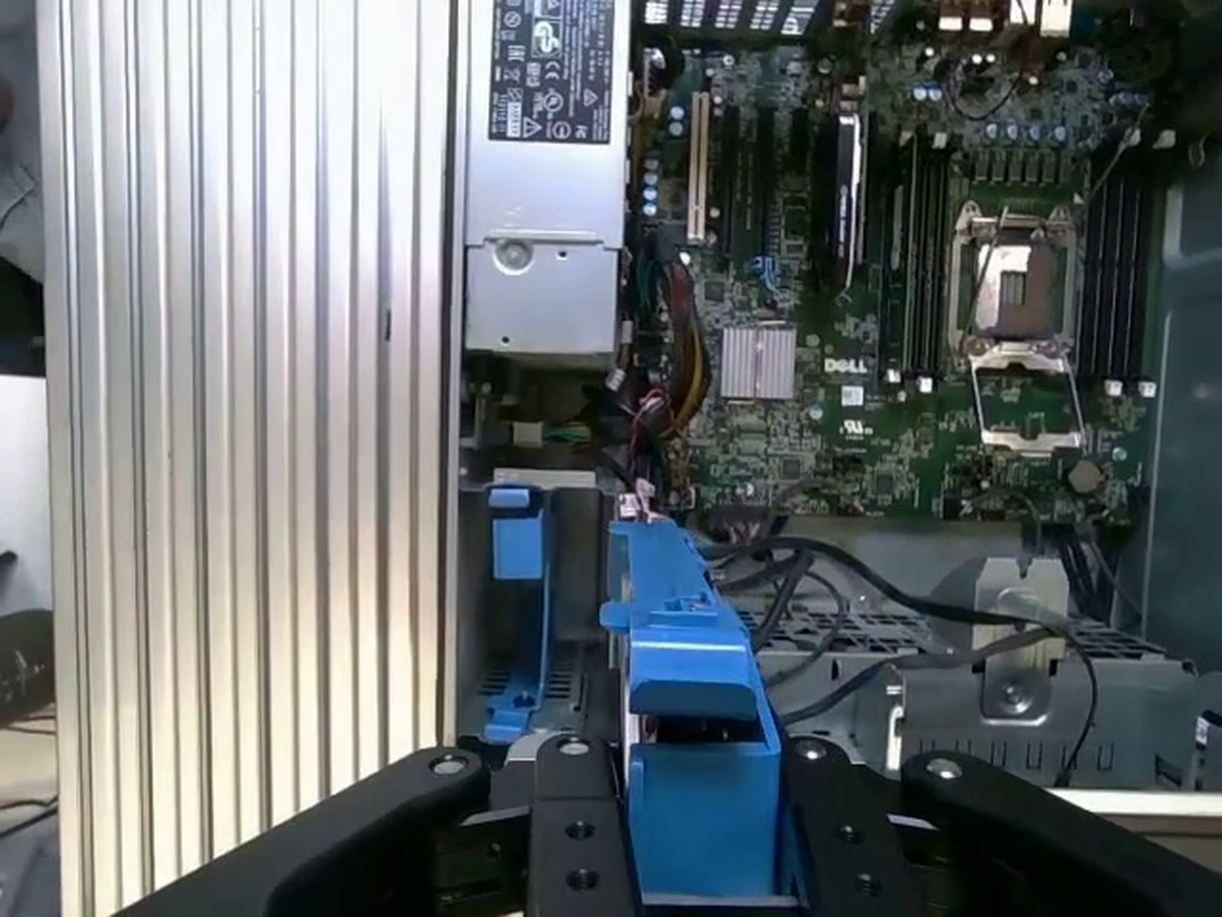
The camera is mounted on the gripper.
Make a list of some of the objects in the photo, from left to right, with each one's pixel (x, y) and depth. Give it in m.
1. blue plastic bracket: [520, 574]; 0.334 m
2. blue plastic bracket: [703, 816]; 0.106 m
3. black memory slot: [728, 127]; 0.454 m
4. black memory slot: [764, 188]; 0.461 m
5. black cable: [770, 572]; 0.482 m
6. green motherboard: [881, 415]; 0.471 m
7. black memory slot: [913, 195]; 0.458 m
8. black cable: [919, 661]; 0.380 m
9. black cable: [925, 606]; 0.432 m
10. cpu socket: [1012, 291]; 0.464 m

